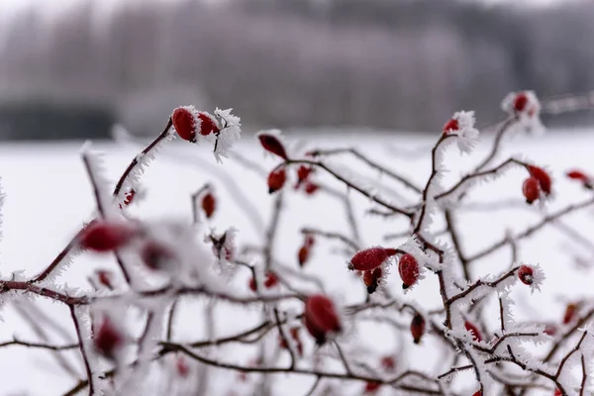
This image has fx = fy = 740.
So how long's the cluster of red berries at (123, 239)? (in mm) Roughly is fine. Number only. 32
